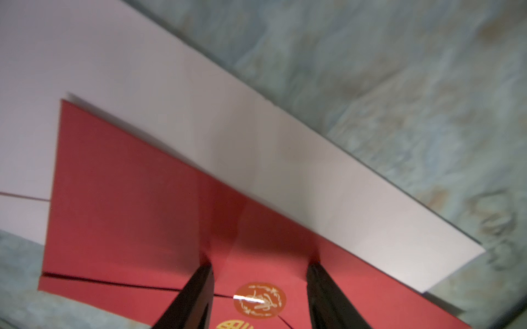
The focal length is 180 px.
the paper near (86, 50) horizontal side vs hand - Left.
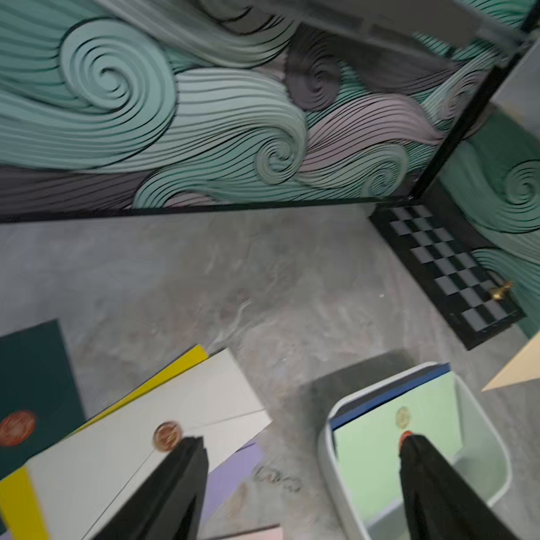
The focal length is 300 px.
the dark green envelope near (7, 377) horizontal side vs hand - Left.
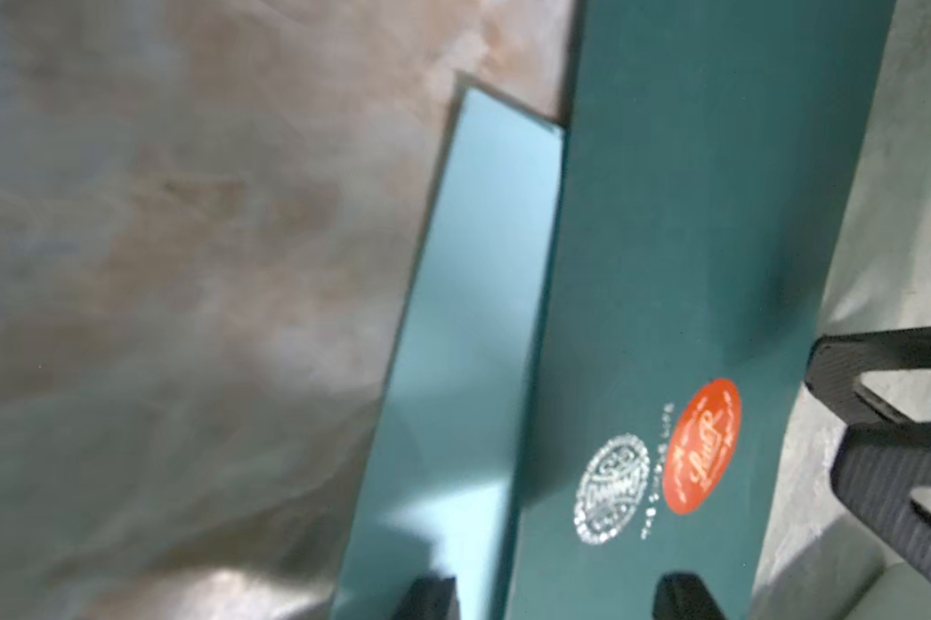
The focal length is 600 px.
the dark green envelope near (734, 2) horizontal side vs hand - Right.
